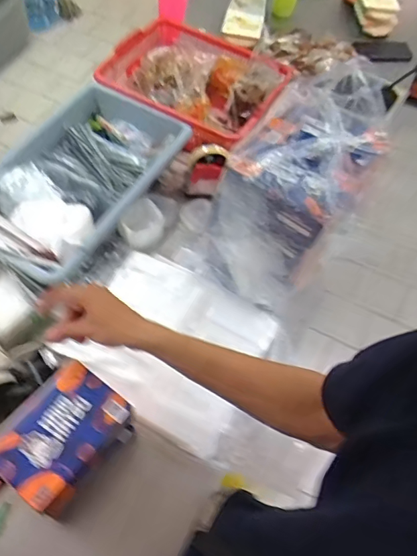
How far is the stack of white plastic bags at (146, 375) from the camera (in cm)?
83.1
